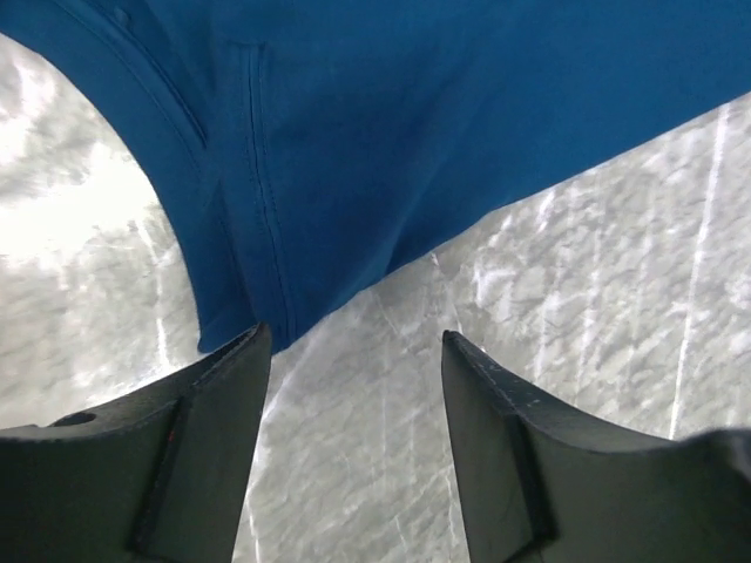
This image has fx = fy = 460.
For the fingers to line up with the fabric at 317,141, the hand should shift 1.7 cm left.
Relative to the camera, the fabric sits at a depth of 18.1 cm.
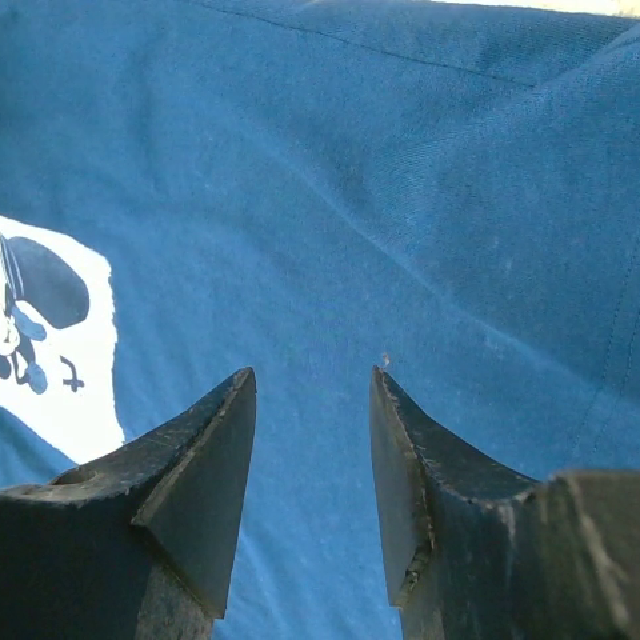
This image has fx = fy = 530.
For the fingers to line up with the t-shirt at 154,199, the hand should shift 7.8 cm left.
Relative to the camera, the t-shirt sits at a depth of 24.6 cm.
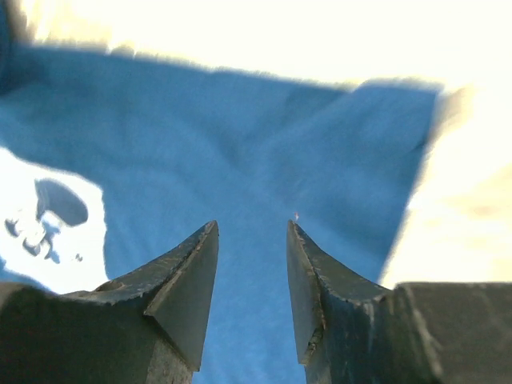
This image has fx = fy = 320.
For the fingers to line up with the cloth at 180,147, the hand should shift 6.1 cm left.
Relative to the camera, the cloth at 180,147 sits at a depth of 25.4 cm.
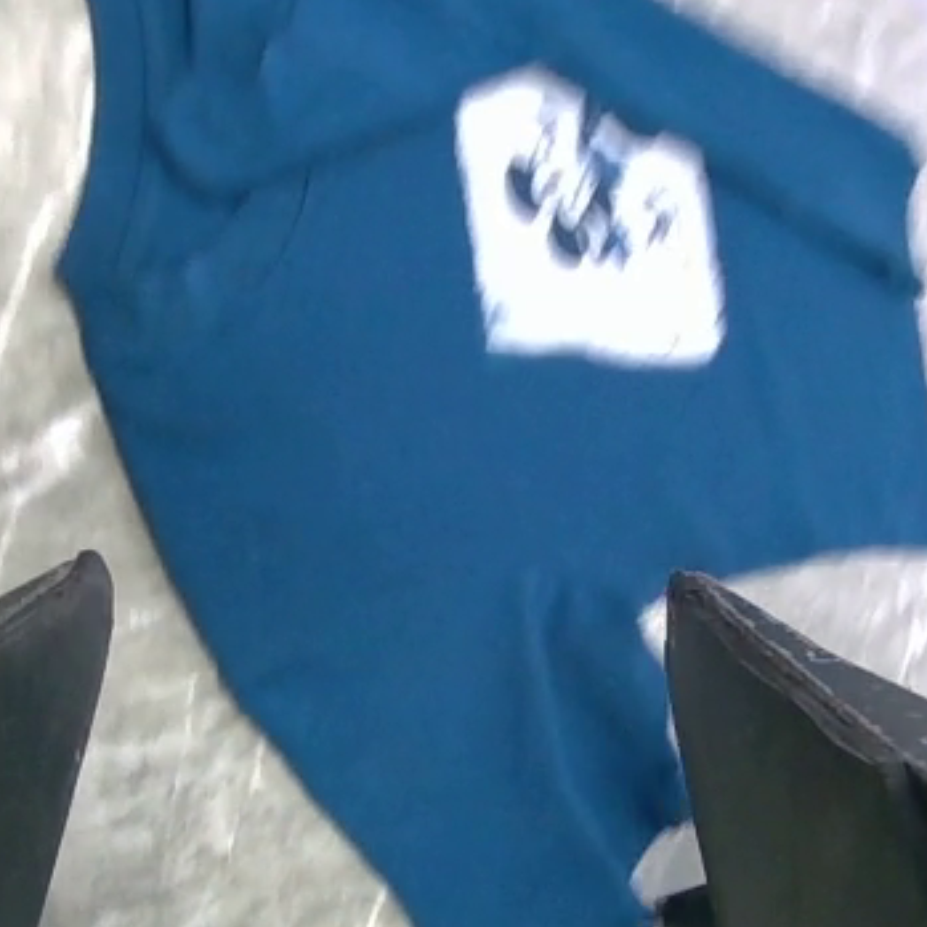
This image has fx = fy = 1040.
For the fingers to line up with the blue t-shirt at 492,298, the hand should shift 3.1 cm right.
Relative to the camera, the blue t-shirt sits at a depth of 45.4 cm.
